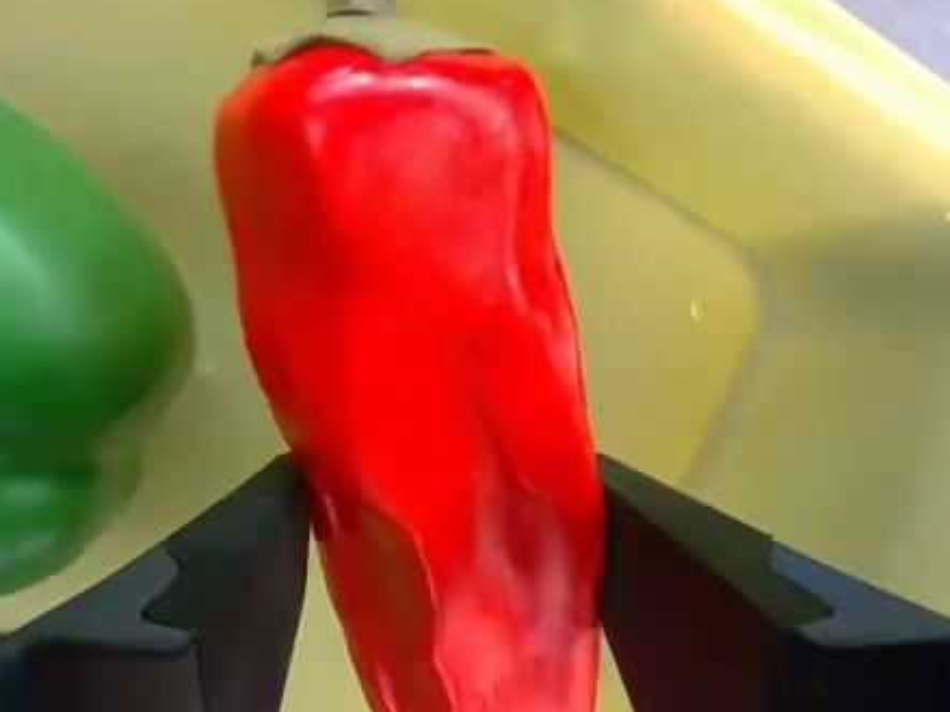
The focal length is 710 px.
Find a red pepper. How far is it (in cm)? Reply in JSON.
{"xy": [384, 139], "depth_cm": 7.1}
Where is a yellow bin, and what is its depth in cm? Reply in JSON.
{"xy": [825, 245], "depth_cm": 15.7}
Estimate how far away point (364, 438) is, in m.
0.081
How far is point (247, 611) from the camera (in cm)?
7.3
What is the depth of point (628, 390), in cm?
17.0
